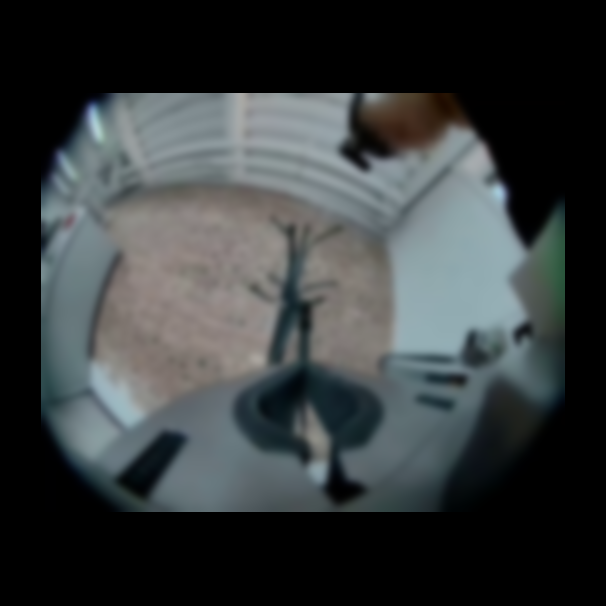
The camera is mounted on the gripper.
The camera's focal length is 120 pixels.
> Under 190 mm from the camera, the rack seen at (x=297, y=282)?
no
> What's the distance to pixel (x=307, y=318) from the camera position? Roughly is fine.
385 mm
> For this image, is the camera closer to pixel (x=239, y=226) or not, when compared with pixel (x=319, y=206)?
yes
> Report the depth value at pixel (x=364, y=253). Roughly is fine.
1024 mm
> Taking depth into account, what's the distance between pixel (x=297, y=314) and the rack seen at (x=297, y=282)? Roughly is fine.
123 mm
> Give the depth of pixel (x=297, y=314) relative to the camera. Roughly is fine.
390 mm
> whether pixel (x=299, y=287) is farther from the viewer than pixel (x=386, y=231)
no
